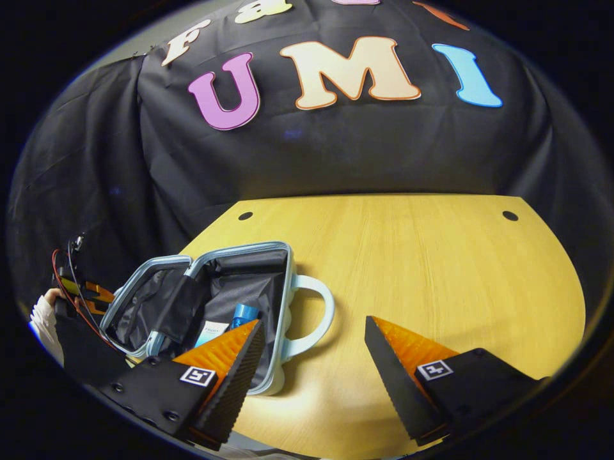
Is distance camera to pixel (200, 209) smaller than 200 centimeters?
yes
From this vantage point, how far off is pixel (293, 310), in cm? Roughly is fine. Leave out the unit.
34
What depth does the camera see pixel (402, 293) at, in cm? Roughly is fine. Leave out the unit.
32
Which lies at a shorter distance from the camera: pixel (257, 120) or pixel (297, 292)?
pixel (297, 292)
